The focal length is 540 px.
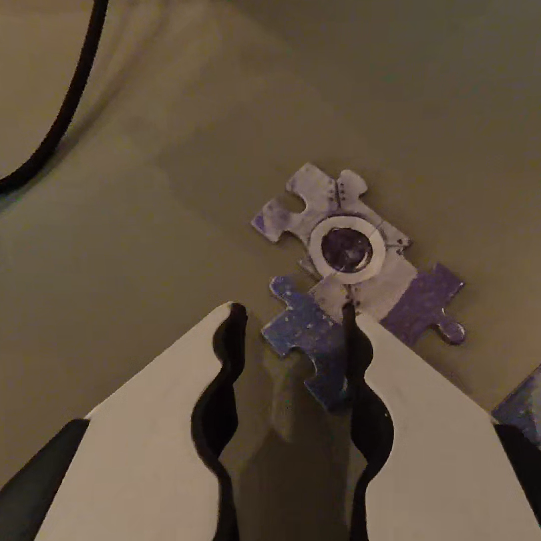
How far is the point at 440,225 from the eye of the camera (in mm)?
166

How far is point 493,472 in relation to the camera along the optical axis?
78mm

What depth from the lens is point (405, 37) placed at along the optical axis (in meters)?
0.192

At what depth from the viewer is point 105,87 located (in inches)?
7.67

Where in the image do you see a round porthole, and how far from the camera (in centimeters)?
(349, 259), 16.3 centimeters

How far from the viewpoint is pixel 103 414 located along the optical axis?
0.095 metres

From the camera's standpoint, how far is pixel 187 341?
0.390 feet

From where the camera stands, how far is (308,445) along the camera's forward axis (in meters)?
0.143

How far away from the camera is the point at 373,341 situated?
0.382ft
